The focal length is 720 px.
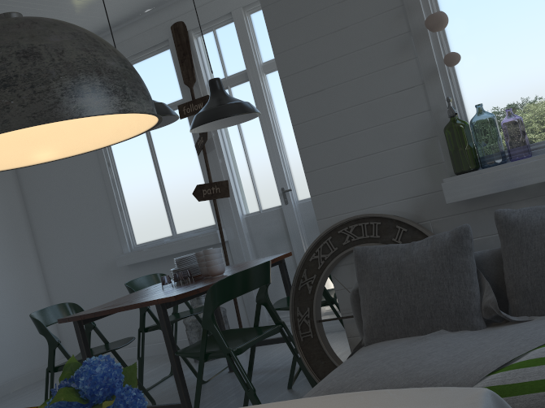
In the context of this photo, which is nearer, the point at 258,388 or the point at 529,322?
the point at 529,322

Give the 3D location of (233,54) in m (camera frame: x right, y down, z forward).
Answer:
(-0.40, -1.52, 7.37)

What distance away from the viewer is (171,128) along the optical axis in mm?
7881

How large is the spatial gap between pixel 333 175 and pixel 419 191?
53 cm

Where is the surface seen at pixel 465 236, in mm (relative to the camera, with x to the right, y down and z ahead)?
(913, 156, 3396)

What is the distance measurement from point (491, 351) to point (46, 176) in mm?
7107

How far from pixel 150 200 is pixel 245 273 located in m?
4.10

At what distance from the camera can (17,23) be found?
1.61 m

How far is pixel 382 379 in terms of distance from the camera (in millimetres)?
2897

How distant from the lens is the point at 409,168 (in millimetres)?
4047

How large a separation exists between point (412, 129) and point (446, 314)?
3.82ft

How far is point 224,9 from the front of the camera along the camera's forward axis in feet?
23.8

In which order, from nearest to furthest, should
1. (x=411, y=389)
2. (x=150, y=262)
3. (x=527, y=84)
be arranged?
(x=411, y=389) → (x=527, y=84) → (x=150, y=262)

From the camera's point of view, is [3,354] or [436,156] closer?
[436,156]

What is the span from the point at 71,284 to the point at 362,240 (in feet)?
18.5

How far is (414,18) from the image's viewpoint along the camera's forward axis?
154 inches

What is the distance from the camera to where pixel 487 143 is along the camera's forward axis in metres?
10.5

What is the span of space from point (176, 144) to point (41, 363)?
3.27 meters

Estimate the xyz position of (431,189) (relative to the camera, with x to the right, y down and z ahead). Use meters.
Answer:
(0.88, -0.08, 4.00)

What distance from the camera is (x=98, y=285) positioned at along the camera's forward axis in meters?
8.66

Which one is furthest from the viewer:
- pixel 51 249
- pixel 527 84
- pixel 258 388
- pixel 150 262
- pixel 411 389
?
pixel 51 249

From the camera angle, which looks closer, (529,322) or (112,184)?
(529,322)

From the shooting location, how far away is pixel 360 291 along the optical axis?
3.64 metres
